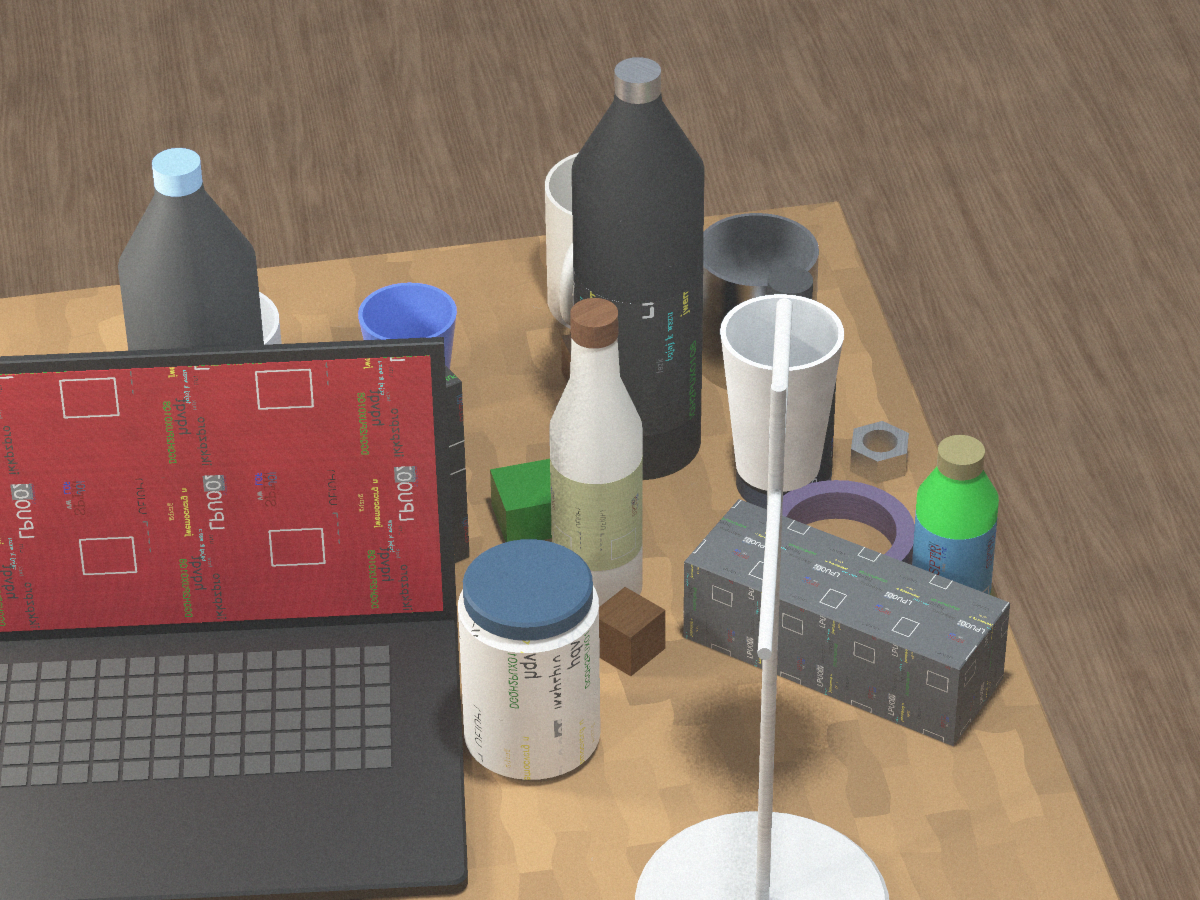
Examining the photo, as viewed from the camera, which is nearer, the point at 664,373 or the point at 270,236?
the point at 664,373

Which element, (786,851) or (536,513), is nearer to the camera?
(786,851)

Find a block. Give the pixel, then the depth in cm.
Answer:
[630,631], 219.9 cm

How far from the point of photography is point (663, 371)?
7.575ft

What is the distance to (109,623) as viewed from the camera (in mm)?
2227

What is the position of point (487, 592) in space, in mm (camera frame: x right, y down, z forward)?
(-69, 87, 2080)

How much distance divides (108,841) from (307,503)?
0.252 m

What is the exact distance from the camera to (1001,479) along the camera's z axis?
353.6 centimetres

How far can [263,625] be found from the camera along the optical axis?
2.236m

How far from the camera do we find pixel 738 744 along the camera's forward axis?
85.39 inches

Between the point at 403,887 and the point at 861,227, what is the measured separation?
75.93 inches

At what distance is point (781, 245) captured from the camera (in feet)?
8.039

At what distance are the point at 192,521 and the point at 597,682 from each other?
0.284 m

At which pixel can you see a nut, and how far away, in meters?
[879, 452], 2.356 meters

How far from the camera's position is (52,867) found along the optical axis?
6.813 feet

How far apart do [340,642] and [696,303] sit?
0.332 meters

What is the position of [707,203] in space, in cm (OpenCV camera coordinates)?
(12.3, -28.3, 391.3)

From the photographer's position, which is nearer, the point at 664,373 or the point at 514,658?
the point at 514,658

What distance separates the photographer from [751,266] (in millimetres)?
2468
